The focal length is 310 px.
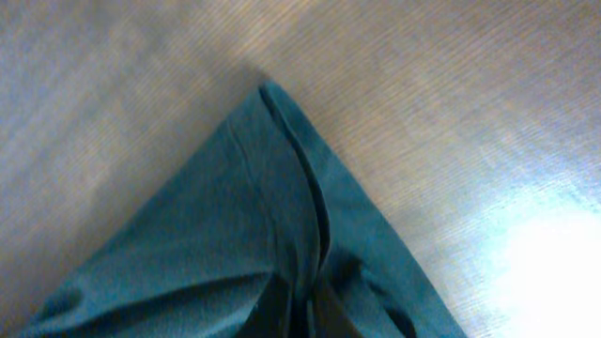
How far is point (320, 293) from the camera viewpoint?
0.071 m

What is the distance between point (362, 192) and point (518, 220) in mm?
77

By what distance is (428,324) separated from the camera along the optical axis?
16.3 centimetres

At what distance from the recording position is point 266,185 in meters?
0.171

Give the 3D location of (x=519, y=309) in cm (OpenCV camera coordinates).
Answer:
(11.4, 7.2, 15.4)

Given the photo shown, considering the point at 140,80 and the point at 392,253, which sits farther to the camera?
the point at 140,80

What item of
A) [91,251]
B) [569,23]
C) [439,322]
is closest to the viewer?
[569,23]

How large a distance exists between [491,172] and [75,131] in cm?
25.3

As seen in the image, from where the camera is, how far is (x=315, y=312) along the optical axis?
0.208ft

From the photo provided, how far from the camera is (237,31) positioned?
16.8 centimetres

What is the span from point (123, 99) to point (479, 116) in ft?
0.670

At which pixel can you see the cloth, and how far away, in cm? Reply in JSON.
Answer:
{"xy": [235, 236], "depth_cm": 17.9}

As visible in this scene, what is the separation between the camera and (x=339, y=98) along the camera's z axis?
160 millimetres

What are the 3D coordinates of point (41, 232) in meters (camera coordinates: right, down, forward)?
(-0.192, 0.048, 0.226)

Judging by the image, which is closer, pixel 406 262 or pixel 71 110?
pixel 406 262

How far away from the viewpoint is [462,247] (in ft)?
0.513

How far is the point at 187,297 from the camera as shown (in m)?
0.192

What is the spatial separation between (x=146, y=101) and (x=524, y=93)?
0.205 meters
